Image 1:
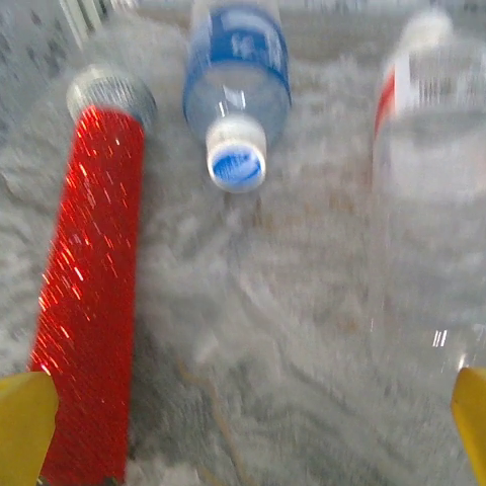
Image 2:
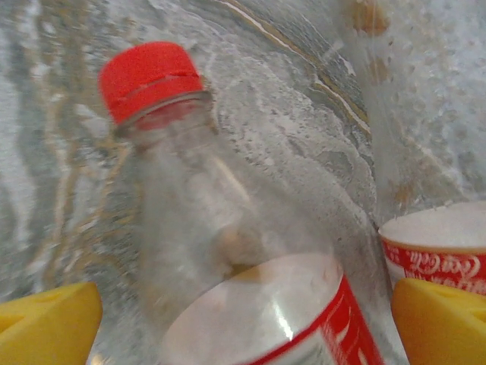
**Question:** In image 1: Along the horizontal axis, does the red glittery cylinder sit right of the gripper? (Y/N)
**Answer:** N.

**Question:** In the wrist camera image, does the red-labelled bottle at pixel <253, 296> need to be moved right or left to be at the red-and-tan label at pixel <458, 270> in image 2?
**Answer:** Right.

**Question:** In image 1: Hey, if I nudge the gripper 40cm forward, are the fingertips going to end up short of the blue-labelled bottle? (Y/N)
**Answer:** N.

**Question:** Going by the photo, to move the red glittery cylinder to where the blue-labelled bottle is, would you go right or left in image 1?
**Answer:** Right.

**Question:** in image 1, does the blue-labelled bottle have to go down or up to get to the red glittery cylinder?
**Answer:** Down.

